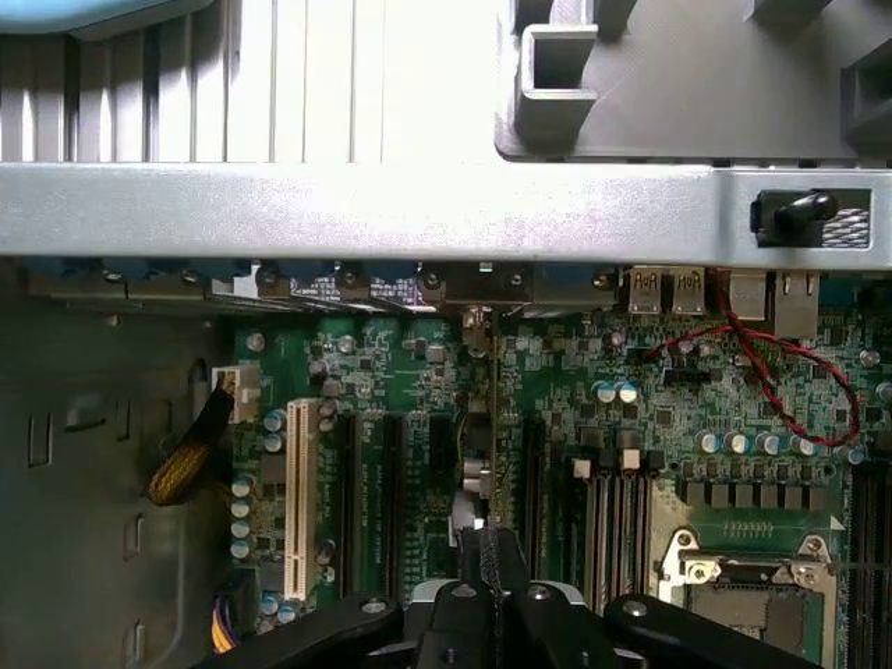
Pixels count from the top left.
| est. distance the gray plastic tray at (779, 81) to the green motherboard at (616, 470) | 195 mm |
